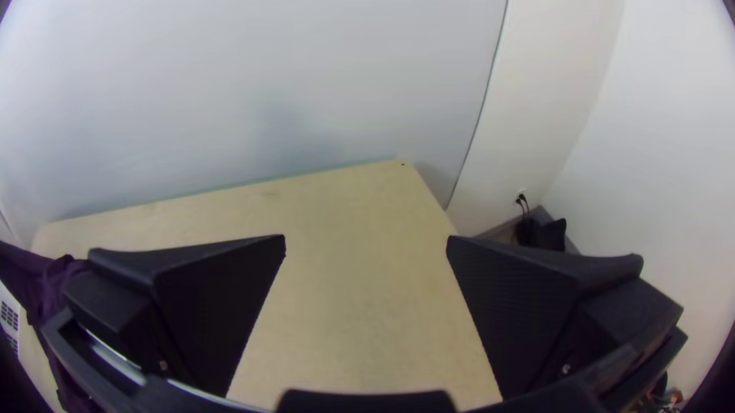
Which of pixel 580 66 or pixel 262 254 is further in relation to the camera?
pixel 580 66

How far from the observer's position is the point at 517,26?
550mm

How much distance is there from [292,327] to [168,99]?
1.488 feet

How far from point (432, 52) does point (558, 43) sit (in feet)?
1.79

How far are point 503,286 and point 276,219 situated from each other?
44.7 cm

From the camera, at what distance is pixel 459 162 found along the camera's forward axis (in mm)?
840

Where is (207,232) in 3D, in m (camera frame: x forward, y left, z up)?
(0.416, 0.298, -0.107)

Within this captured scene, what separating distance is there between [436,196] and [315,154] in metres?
0.50

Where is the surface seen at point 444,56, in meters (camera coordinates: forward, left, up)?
(0.553, -0.178, 0.277)

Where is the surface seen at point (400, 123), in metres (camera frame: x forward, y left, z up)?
(0.637, -0.078, 0.128)

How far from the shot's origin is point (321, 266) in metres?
0.40

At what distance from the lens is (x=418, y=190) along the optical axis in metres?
0.54

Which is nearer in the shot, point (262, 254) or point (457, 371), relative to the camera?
point (262, 254)

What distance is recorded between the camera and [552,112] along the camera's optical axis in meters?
0.88

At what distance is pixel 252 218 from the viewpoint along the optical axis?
1.488ft

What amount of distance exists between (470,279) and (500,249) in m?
0.02

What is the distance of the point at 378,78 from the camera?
0.53m

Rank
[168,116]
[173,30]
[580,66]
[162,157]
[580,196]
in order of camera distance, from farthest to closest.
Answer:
[580,196] > [580,66] > [162,157] > [168,116] > [173,30]

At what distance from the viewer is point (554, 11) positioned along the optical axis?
1.784ft

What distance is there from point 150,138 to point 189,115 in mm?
109

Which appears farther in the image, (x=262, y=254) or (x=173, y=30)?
(x=173, y=30)

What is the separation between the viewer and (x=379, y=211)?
489mm

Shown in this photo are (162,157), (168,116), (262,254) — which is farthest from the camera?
(162,157)
